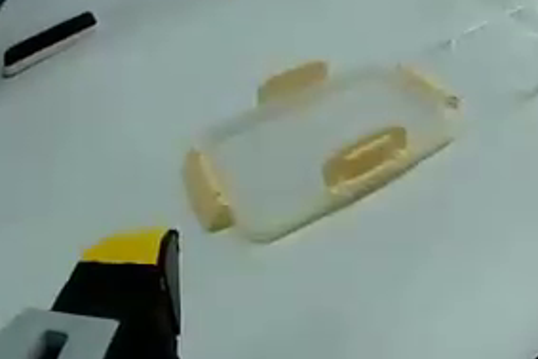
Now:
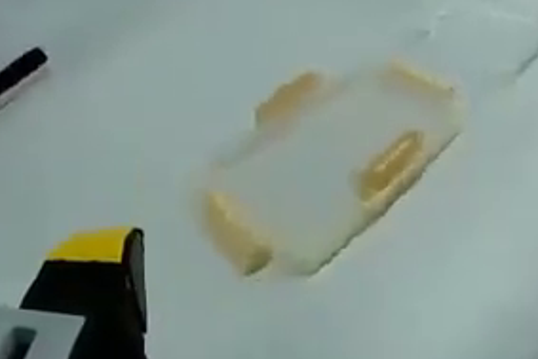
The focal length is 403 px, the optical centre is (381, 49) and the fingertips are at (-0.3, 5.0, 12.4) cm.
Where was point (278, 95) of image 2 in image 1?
[282, 78]
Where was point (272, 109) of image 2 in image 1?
[275, 91]
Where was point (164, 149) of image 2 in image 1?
[174, 115]
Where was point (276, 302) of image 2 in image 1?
[226, 262]
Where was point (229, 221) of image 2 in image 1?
[204, 182]
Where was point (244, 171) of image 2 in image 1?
[234, 143]
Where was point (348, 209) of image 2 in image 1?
[314, 191]
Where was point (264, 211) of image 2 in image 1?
[236, 179]
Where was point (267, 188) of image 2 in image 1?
[250, 161]
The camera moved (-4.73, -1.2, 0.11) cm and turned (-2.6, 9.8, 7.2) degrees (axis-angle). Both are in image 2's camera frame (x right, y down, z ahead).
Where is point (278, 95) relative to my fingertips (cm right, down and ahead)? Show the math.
Same point in image 1: (282, 78)
Lens distortion: small
With the camera's turn undone = (282, 78) rotated by (2.6, -9.8, -7.2) degrees = (209, 78)
Shift in x = 209 - 278 = -69 px
Pixels from centre = 209 - 381 = -172 px
Depth = (focal length * move right - pixels from centre * move ahead) / shift = (403 * (-4.73) - (-172) * 0.11) / (-69) = (-1906.19 - (-18.92)) / (-69) = -1887.27 / (-69) = 27.4 cm
Right of the camera ≈ -7.2 cm
Down from the camera ≈ 3.2 cm
Offset = (right, down, depth) - fingertips = (-7.2, 3.2, 27.4) - (-0.3, 5.0, 12.4) = (-6.9, -1.8, 15.0) cm
Is that point where the fingertips would close? no
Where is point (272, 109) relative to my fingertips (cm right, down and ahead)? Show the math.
Same point in image 1: (275, 91)
Lens distortion: small
With the camera's turn undone = (275, 91) rotated by (2.6, -9.8, -7.2) degrees = (203, 93)
Shift in x = 203 - 272 = -69 px
Pixels from centre = 203 - 381 = -178 px
Depth = (focal length * move right - pixels from centre * move ahead) / shift = (403 * (-4.73) - (-178) * 0.11) / (-69) = (-1906.19 - (-19.58)) / (-69) = -1886.61 / (-69) = 27.3 cm
Right of the camera ≈ -7.7 cm
Down from the camera ≈ 4.2 cm
Offset = (right, down, depth) - fingertips = (-7.7, 4.2, 27.3) - (-0.3, 5.0, 12.4) = (-7.4, -0.8, 14.9) cm
Is that point where the fingertips would close? no
